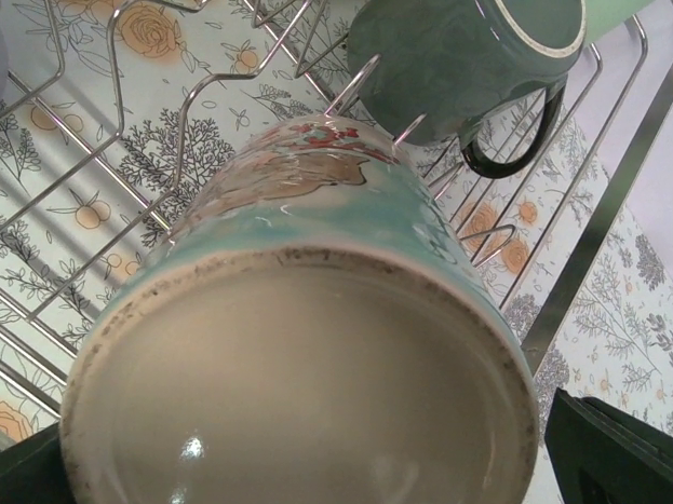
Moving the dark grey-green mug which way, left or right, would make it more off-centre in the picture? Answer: Right
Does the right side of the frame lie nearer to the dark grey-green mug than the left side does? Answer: Yes
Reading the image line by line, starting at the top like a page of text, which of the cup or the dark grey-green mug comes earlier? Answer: The dark grey-green mug
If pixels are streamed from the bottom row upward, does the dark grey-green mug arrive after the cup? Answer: Yes
